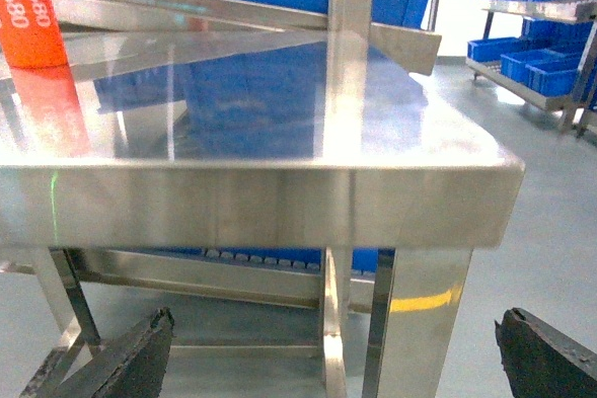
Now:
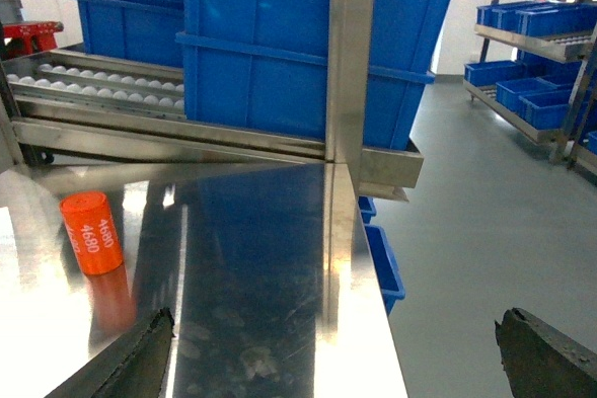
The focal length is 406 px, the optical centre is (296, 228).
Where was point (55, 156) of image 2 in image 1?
hidden
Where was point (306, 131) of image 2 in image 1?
[306, 2]
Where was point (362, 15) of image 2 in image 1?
out of view
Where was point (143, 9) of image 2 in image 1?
out of view
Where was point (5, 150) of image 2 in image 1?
out of view
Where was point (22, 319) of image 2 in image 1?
out of view
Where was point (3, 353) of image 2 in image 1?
out of view
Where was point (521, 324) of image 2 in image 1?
on the gripper
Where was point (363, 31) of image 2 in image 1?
out of view
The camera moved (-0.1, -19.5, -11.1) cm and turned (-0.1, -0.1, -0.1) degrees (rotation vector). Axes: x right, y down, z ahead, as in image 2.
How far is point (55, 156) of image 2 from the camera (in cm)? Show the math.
In image 1: hidden, so can't triangulate
Estimated depth ≈ 79.0 cm
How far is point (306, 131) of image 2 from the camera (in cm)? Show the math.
In image 1: (306, 2)
Lens distortion: small
With the camera's turn undone = (306, 2) rotated by (0.1, 0.1, 0.1) degrees = (307, 1)
Disparity in y = 1 - 131 = -130 px
Pixels from centre = 1 - 228 = -227 px
Depth = (focal length · move down - pixels from centre · move ahead) / disparity = (406 · (-19.5) - (-227) · (-11.1)) / (-130) = (-7917 - 2519.7) / (-130) = -10436.7 / (-130) = 80.3 cm
